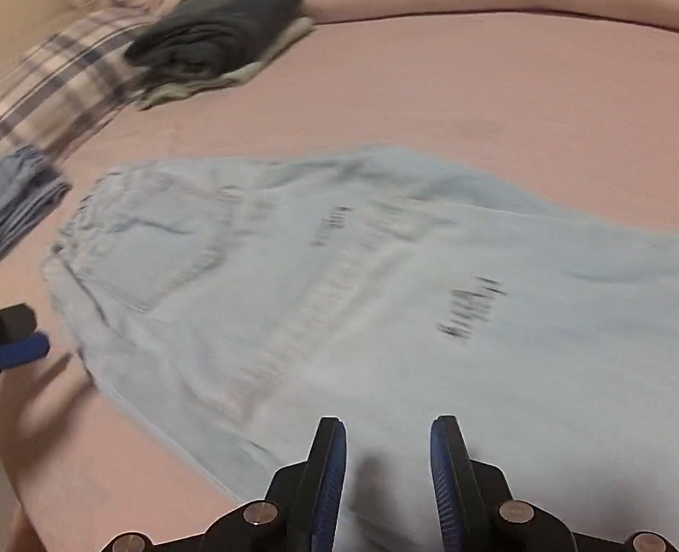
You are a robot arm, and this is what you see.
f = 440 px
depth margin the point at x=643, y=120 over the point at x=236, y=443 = 8 cm
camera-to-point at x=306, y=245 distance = 23 cm
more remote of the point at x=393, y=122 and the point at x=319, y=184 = The point at x=393, y=122
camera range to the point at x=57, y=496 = 18 cm
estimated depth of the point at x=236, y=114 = 44 cm
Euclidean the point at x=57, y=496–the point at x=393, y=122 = 33 cm
